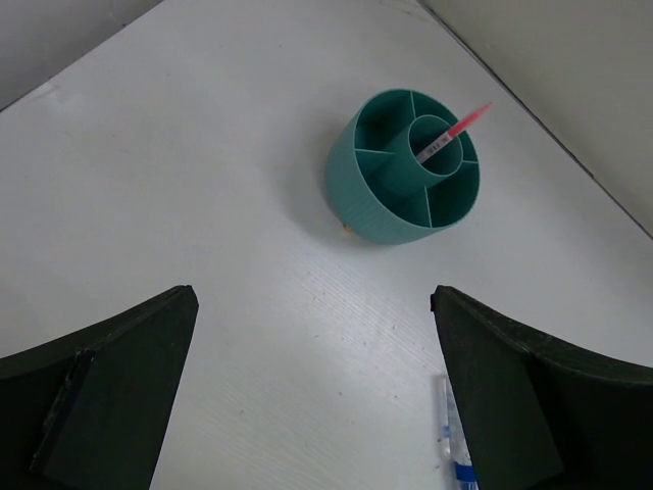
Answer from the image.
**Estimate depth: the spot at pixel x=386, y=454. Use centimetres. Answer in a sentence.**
The spot at pixel x=386, y=454 sits 40.5 centimetres from the camera.

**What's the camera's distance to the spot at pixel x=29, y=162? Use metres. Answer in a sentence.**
Along the camera's viewing axis, the spot at pixel x=29, y=162 is 0.342 metres out.

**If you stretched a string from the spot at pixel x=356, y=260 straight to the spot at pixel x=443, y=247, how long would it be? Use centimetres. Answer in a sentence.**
The spot at pixel x=443, y=247 lies at a distance from the spot at pixel x=356, y=260 of about 12.3 centimetres.

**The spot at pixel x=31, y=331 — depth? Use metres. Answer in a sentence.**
The camera is separated from the spot at pixel x=31, y=331 by 0.316 metres.

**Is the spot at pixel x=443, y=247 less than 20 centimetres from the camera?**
nope

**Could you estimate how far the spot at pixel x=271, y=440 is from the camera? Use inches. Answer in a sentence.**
The depth of the spot at pixel x=271, y=440 is 14.4 inches.

